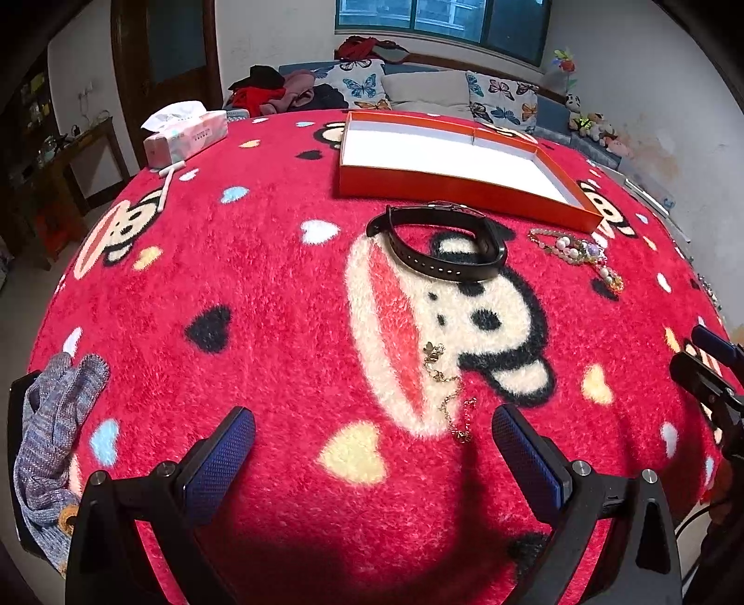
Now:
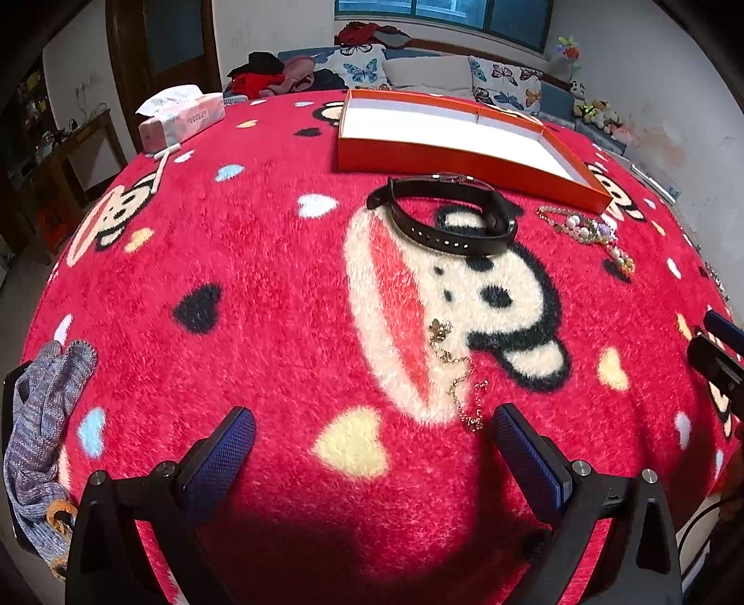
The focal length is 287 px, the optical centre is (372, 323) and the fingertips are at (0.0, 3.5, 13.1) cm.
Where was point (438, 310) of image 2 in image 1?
[432, 334]
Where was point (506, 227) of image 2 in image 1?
[496, 253]
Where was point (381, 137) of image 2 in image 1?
[380, 165]
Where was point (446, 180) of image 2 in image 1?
[441, 208]
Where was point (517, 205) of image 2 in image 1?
[509, 228]
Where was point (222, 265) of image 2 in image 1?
[231, 287]
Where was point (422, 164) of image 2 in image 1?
[419, 192]
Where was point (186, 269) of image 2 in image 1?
[196, 290]
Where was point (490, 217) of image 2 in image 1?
[482, 243]
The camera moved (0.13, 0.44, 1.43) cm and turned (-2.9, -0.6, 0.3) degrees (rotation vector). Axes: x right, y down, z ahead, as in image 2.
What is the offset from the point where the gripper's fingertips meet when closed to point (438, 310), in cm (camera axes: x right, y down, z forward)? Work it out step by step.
Match in image 1: (432, 334)
Lens distortion: small
Without the rotation = (432, 334) rotated by (2.9, 0.6, -0.3) degrees = (435, 319)
Shift in y = 319 - 310 = 9 px, too small to triangulate
Depth ≈ 14.6 cm
Right of the camera = (x - centre x) * depth / focal length = (438 - 372) * 14.6 / 287 = 3.4 cm
Down from the camera = (y - centre y) * depth / focal length = (310 - 323) * 14.6 / 287 = -0.7 cm
From the fingertips = (right, down, depth) - fingertips = (3.4, -0.7, 14.6) - (0.0, 3.5, 13.1) = (3.4, -4.2, 1.5) cm
Between the fingers? no
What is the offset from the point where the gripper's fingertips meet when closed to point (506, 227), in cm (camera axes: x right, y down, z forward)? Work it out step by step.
Match in image 1: (496, 253)
Lens distortion: too large to triangulate
Depth ≈ 16.0 cm
Right of the camera ≈ 8.5 cm
Down from the camera ≈ -6.1 cm
From the fingertips = (right, down, depth) - fingertips = (8.5, -6.1, 16.0) - (0.0, 3.5, 13.1) = (8.5, -9.6, 2.9) cm
Between the fingers? no
